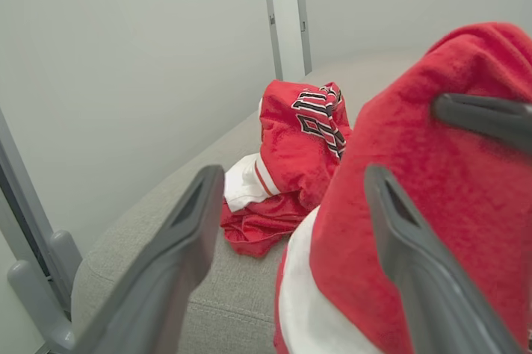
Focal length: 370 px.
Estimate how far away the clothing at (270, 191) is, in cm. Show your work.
Physical size ~ 19.3 cm
Endpoints: (242, 253), (321, 86)
Size in pixels = sqrt((321 - 242)**2 + (253 - 86)**2) = 185 px
Distance = focal length * physical size / size in pixels = 370 * 19.3 / 185 = 38.6 cm
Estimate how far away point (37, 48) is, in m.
0.597
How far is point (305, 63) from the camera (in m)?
1.409
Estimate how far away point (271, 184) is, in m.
0.357
